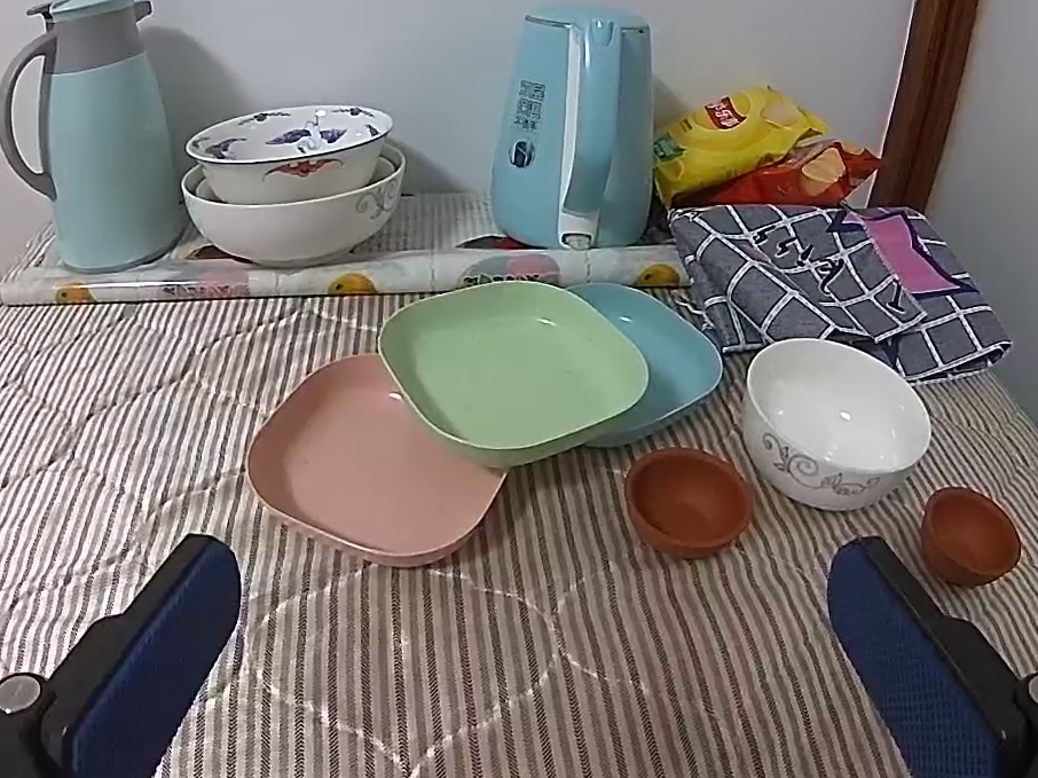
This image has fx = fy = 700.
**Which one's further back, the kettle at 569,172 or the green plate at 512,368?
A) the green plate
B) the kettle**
B) the kettle

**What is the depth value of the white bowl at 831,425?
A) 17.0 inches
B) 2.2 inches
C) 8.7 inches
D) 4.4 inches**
A) 17.0 inches

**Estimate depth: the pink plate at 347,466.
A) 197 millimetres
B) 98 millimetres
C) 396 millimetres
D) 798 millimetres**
C) 396 millimetres

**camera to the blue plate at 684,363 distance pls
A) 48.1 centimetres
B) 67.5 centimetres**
A) 48.1 centimetres

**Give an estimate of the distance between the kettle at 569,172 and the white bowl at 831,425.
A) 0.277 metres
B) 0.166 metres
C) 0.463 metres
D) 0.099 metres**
A) 0.277 metres

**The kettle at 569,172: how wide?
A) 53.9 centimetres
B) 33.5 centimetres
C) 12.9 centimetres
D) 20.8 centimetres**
C) 12.9 centimetres

